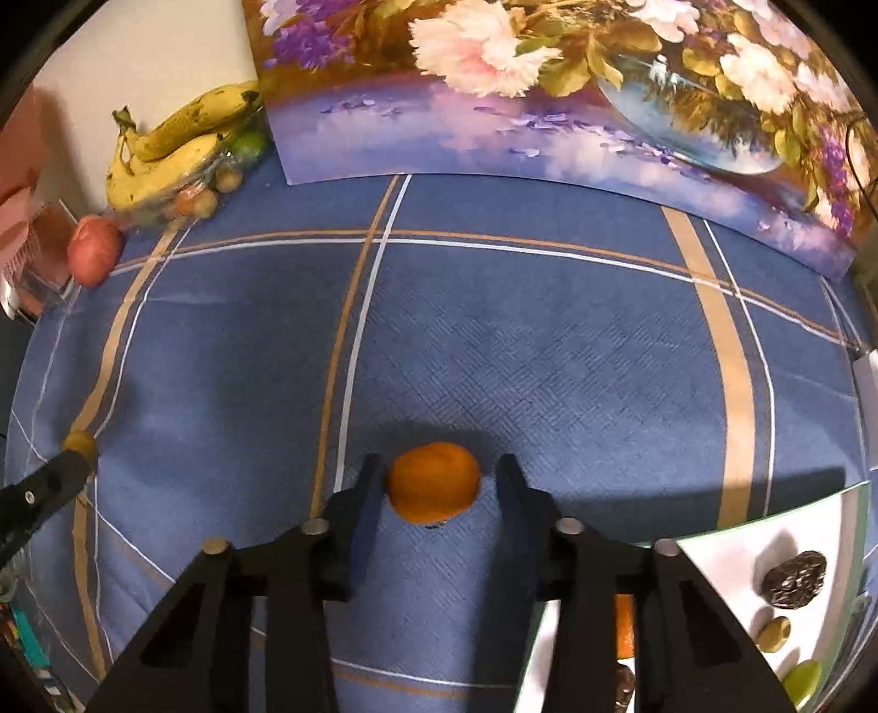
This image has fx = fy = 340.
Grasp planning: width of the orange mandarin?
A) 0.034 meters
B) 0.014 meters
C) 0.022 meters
A
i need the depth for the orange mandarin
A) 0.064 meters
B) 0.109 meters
B
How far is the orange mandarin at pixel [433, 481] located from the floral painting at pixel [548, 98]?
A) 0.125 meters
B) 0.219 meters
B
